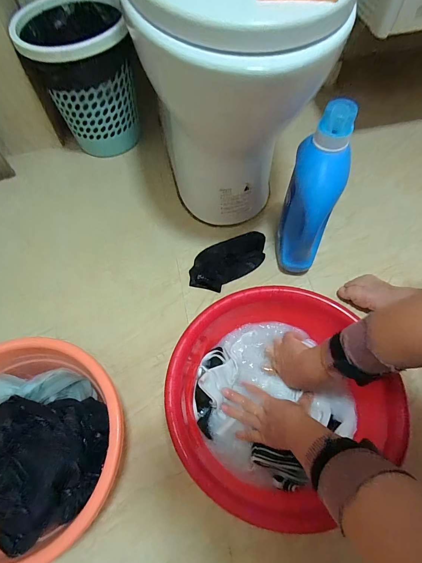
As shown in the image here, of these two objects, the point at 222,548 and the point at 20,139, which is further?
the point at 20,139

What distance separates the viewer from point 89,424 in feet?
1.441

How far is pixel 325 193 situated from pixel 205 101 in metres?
0.271

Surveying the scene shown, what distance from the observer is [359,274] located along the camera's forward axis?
2.304 ft

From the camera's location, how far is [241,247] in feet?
2.389

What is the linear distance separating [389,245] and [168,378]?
61.8 centimetres

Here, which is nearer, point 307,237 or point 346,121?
point 346,121

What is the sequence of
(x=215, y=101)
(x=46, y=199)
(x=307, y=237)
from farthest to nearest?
1. (x=46, y=199)
2. (x=307, y=237)
3. (x=215, y=101)

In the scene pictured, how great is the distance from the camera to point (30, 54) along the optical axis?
675 mm

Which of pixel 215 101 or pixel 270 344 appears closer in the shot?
pixel 215 101

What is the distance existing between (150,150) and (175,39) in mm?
512

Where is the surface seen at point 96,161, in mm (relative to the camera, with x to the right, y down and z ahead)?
(-341, -337, 902)

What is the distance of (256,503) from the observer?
1.205ft

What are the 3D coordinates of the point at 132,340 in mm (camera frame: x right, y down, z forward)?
(-174, 138, 618)

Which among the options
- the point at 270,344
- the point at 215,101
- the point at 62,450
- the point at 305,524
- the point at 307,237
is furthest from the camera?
the point at 307,237

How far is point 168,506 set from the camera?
46.2 cm

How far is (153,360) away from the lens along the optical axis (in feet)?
1.953

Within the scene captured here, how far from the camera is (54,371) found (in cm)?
49.8

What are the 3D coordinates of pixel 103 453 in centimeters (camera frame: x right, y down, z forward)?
(-17.2, 27.8, 42.1)

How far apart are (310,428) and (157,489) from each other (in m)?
0.303

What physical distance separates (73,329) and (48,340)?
0.500 ft

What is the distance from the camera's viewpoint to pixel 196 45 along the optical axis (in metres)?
0.413

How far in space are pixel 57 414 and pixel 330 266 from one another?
650 millimetres
